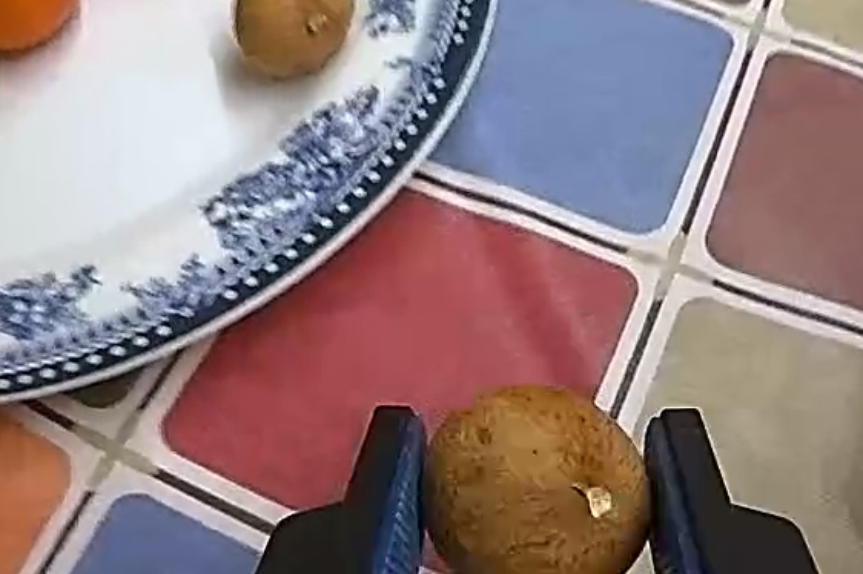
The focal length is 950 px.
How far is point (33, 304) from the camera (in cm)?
15.1
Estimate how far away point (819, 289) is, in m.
0.183
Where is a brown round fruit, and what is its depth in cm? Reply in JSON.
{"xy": [539, 494], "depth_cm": 10.4}
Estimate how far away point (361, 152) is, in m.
0.175
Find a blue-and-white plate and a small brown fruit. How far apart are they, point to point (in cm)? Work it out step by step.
Blue-and-white plate: at (378, 138), depth ≈ 17.7 cm
Small brown fruit: at (297, 11), depth ≈ 18.1 cm
Gap in the image plane ≈ 3.1 cm
Depth gap = 18.1 - 17.7 = 0.4 cm
Distance = sqrt(gap in the image plane^2 + depth gap^2) = sqrt(3.1^2 + 0.4^2) = 3.1 cm
